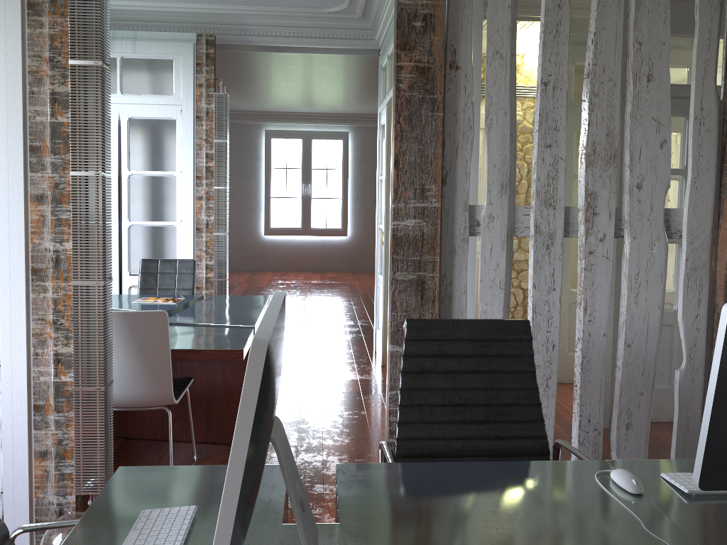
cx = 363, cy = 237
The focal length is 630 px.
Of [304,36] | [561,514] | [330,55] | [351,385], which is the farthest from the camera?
[330,55]

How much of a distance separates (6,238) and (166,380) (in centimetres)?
91

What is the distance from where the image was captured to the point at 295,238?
1203 centimetres

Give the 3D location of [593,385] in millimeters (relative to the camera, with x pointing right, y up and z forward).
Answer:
(889, -574, 2434)

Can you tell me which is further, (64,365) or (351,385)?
(351,385)

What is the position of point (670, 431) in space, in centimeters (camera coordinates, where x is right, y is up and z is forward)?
(191, -121, 390)

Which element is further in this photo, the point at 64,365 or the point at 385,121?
the point at 385,121

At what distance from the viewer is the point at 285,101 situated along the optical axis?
34.1 ft

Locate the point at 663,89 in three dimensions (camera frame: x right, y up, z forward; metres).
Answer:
(1.14, 0.56, 2.38)

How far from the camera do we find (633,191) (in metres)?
2.40

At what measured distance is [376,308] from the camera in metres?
5.79

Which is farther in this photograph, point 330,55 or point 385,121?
point 330,55

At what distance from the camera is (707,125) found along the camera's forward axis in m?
2.40

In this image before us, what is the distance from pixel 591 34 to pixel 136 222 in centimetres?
418

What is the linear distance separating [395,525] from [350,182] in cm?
1086

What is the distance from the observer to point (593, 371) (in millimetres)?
2430

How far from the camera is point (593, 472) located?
5.19ft

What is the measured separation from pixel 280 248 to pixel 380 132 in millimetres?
6734

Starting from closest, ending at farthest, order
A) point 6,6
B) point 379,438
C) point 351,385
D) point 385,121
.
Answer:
point 6,6 → point 379,438 → point 351,385 → point 385,121

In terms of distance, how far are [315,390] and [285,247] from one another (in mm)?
7559

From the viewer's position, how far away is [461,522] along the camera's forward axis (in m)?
1.33

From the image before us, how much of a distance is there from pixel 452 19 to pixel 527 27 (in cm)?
380

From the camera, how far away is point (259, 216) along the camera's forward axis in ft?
39.2
